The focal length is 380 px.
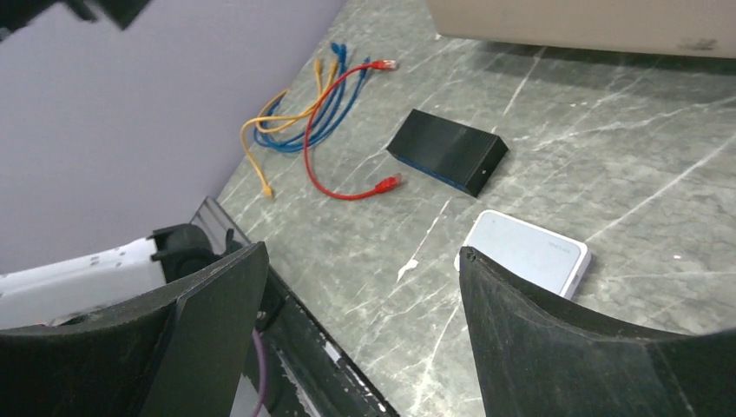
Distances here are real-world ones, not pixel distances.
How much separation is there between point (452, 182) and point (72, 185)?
655mm

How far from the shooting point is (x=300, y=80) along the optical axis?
30.53 inches

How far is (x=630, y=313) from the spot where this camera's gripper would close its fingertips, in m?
0.256

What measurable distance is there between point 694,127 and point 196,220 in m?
0.810

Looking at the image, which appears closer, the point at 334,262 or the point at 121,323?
the point at 121,323

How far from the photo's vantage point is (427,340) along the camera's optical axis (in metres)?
0.381

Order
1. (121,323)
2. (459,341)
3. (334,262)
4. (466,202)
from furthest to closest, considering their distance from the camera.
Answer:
(334,262) > (466,202) > (459,341) > (121,323)

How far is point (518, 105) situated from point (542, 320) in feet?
1.322

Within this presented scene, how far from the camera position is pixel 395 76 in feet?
1.929

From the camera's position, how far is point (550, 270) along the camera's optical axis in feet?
1.037

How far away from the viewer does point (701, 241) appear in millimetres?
282

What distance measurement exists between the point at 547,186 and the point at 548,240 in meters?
0.068

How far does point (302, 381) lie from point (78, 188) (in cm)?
53.9

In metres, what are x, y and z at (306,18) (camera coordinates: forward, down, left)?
(0.786, -0.395, 0.143)

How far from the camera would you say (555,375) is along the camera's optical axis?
2.70 inches

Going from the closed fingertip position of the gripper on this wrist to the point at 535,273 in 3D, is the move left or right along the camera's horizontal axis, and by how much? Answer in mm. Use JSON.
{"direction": "right", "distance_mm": 143}

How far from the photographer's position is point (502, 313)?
0.313 ft

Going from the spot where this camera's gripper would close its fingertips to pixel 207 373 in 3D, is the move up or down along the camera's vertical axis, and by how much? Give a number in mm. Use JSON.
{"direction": "down", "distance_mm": 25}

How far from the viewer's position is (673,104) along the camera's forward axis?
1.088 ft

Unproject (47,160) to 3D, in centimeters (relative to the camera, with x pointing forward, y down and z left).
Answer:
(61.5, -7.7, 54.1)

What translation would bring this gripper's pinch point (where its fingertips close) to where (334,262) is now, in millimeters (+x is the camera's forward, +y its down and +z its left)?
(354, 56, 48)

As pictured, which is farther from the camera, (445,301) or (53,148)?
(53,148)

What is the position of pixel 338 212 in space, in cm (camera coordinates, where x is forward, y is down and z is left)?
(54.0, 0.8, 5.1)

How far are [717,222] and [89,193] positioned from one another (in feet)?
2.829

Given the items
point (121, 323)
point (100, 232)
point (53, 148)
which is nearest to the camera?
point (121, 323)

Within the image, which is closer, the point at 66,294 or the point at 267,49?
the point at 66,294

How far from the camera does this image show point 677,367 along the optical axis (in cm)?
4.5
